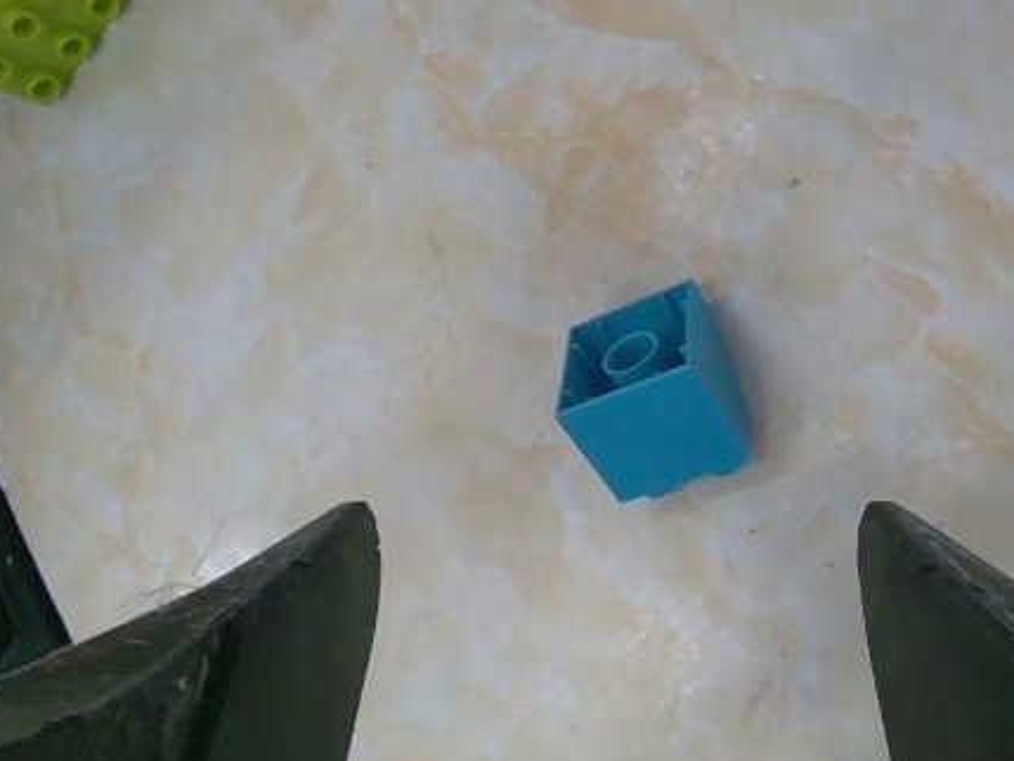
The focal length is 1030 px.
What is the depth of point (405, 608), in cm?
25.9
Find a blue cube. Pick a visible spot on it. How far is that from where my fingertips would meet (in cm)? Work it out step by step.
Where the fingertips would meet: pixel (618, 526), depth ~ 14.9 cm
Blue cube: pixel (648, 412), depth ~ 20.9 cm
Forward = object depth - fingertip depth = 20.9 - 14.9 = 6.0 cm
Right of the fingertips ~ 0.4 cm
Down from the fingertips ~ -1.5 cm
Distance = sqrt(forward**2 + right**2 + down**2) = sqrt(6.0**2 + 0.4**2 + (-1.5)**2) = 6.2 cm
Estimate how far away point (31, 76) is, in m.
0.303
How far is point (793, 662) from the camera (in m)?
0.222
